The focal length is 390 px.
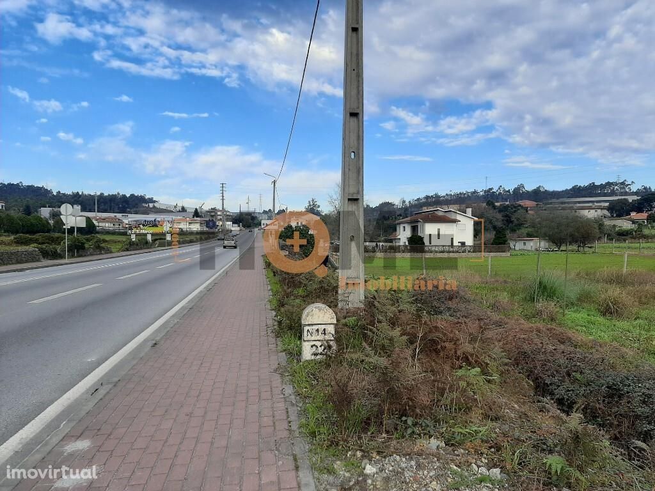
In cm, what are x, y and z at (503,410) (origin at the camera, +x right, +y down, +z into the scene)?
(174, 164, 385)

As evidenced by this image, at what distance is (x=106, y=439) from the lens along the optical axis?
3.42 meters

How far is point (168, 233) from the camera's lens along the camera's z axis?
57.0m

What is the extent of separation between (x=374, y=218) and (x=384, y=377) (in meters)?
59.9

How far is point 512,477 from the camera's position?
2.85 m

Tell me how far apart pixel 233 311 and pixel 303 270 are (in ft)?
14.3

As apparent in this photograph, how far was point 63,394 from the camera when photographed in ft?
14.6

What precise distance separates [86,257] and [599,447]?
110ft

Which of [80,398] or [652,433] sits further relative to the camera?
[80,398]

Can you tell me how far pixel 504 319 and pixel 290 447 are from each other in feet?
17.5

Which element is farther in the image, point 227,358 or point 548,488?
point 227,358

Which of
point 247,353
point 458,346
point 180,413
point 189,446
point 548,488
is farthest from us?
point 247,353

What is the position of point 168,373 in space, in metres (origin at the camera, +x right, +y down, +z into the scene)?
(-2.08, 1.67, 5.11)

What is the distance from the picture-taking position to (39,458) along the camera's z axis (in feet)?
10.3

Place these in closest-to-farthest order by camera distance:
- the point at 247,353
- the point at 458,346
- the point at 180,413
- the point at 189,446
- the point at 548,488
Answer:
the point at 548,488 → the point at 189,446 → the point at 180,413 → the point at 458,346 → the point at 247,353

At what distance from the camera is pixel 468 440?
334 cm

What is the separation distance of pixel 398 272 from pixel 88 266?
17.5 m

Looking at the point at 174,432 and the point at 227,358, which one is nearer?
the point at 174,432

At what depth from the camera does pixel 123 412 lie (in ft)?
13.0

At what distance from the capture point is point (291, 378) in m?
4.78

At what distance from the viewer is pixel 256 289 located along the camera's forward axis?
13.3 metres

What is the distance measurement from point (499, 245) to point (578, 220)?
778 cm

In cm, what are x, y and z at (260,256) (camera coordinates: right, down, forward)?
(-541, 91, 3153)
